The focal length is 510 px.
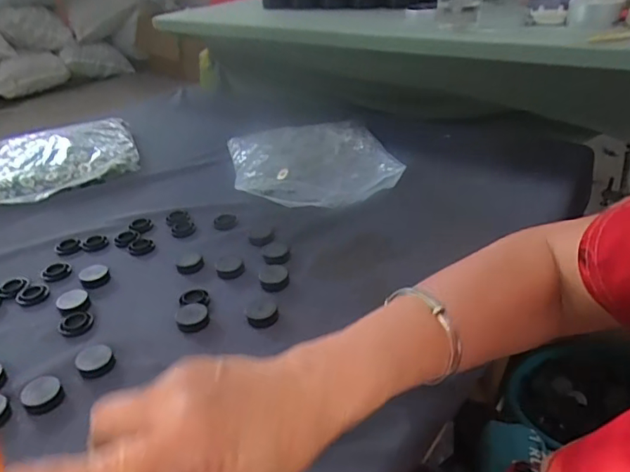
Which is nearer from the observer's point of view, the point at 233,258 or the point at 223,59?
the point at 233,258

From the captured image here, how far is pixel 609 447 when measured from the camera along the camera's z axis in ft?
0.79

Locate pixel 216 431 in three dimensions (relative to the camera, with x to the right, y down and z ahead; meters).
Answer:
(-0.044, 0.088, 0.228)

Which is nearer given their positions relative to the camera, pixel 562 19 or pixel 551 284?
pixel 551 284

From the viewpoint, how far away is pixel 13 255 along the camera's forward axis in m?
0.65

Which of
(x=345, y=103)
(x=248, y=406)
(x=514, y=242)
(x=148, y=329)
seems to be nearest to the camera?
(x=248, y=406)

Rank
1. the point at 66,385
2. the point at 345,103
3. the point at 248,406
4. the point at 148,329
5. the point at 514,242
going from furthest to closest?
the point at 345,103, the point at 148,329, the point at 66,385, the point at 514,242, the point at 248,406

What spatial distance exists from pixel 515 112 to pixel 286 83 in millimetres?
497

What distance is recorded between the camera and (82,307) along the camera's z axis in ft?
1.83

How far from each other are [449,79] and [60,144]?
2.209ft

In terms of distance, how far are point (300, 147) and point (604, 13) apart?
1.597ft

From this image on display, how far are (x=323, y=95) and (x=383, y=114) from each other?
142 millimetres

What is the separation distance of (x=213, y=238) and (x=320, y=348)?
0.40m

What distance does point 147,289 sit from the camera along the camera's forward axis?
58.7cm

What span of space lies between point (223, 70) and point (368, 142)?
0.58 m

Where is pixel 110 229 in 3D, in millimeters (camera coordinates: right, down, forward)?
(-282, -9, 703)

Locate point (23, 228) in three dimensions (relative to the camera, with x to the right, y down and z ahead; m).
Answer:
(-0.416, -0.011, 0.726)

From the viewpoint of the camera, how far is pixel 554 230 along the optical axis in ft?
1.18

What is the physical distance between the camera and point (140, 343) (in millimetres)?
504

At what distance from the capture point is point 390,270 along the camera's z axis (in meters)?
0.62

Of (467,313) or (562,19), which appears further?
(562,19)

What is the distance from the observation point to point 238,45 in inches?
41.45

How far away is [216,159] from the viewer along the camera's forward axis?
85.6 centimetres
